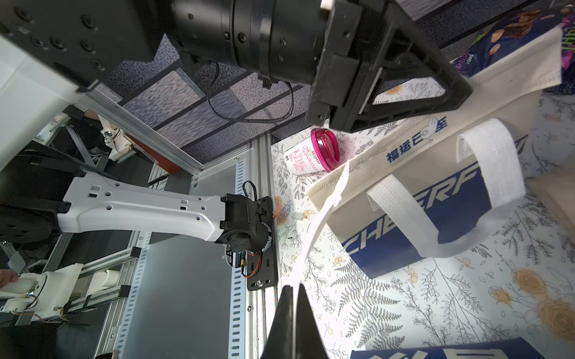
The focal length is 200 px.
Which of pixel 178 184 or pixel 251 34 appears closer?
pixel 251 34

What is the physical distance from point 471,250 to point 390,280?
4.93 inches

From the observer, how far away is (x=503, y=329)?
0.260m

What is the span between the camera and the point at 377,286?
0.340 m

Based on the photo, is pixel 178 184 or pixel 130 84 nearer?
pixel 130 84

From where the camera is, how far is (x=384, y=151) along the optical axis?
0.596 ft

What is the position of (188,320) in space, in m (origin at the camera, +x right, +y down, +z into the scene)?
(-0.238, 0.304, 0.471)

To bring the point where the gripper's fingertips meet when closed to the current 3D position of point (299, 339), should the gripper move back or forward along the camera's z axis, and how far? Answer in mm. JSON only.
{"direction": "back", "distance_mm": 31}

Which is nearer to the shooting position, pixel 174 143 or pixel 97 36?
pixel 97 36

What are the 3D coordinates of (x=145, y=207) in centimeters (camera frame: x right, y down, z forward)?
(-20.5, 3.4, 28.4)

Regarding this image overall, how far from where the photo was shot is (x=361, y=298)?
13.51 inches

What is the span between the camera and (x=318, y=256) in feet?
1.331

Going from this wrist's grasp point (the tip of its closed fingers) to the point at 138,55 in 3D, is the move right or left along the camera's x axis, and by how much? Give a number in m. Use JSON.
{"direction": "left", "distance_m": 0.095}

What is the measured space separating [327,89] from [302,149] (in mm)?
309

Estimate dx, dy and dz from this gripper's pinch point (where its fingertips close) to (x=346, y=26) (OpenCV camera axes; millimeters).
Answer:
(31, -132, 18)

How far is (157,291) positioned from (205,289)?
0.175 meters

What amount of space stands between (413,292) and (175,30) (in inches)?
16.34

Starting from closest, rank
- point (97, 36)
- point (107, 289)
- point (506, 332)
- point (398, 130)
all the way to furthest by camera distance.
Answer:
1. point (97, 36)
2. point (398, 130)
3. point (506, 332)
4. point (107, 289)

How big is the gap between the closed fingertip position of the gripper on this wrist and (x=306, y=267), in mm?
332

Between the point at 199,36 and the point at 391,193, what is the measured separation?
7.68 inches

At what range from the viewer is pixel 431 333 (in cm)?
28.7

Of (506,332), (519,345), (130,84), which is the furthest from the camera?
(130,84)

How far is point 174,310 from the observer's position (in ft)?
1.643

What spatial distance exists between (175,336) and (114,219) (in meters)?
0.354

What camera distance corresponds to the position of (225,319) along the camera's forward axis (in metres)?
0.432

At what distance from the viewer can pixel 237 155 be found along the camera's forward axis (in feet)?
2.154

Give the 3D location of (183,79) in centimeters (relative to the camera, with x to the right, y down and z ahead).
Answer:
(-25.1, -22.3, 47.1)
